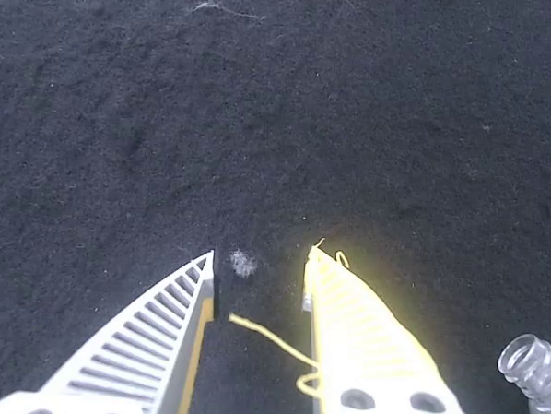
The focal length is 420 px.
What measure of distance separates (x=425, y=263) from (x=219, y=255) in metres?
0.089

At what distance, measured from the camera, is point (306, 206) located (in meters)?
0.188

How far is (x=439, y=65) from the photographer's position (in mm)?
236

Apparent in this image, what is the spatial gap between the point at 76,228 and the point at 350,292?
117mm

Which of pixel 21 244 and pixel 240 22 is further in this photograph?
pixel 240 22

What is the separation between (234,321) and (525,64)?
0.221 meters

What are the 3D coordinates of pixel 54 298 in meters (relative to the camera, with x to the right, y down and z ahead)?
(-0.084, 0.035, 0.158)

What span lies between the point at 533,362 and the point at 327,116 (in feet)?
0.440

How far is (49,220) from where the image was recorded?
0.170m

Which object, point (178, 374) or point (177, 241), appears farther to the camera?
point (177, 241)

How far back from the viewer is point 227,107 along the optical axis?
0.205 meters

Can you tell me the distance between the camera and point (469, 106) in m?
0.226

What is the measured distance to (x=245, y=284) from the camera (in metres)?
0.169

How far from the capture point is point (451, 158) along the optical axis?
0.210 metres

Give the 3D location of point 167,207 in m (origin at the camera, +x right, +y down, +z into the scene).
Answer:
(-0.047, 0.000, 0.179)

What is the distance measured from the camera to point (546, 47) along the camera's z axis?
256mm

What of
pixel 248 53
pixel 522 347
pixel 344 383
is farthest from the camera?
pixel 248 53

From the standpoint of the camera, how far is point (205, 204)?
0.182 meters

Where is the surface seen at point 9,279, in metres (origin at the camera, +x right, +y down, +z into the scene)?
(-0.102, 0.028, 0.158)

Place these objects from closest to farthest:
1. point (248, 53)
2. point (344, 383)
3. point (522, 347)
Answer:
point (344, 383), point (522, 347), point (248, 53)

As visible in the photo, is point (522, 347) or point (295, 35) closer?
point (522, 347)

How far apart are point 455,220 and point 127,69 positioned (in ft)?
0.567

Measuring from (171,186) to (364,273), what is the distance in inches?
3.60
